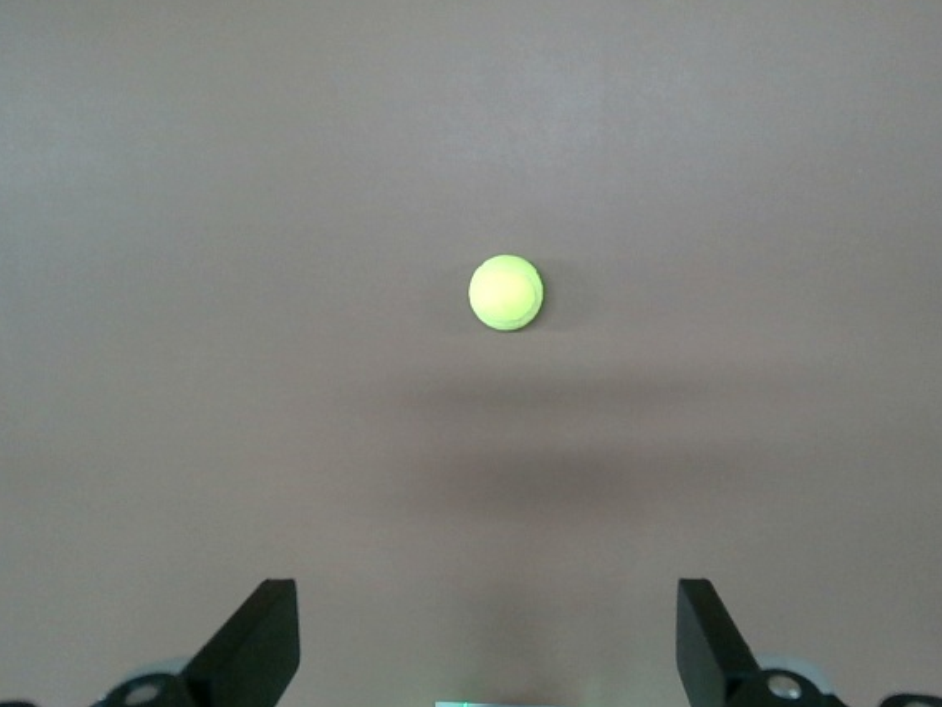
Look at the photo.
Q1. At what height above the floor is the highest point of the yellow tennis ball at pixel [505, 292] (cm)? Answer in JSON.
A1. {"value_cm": 5.1}

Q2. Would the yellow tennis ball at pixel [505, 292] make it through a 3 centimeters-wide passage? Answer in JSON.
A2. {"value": false}

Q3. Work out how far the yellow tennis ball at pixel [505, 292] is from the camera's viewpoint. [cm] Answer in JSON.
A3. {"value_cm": 55.1}

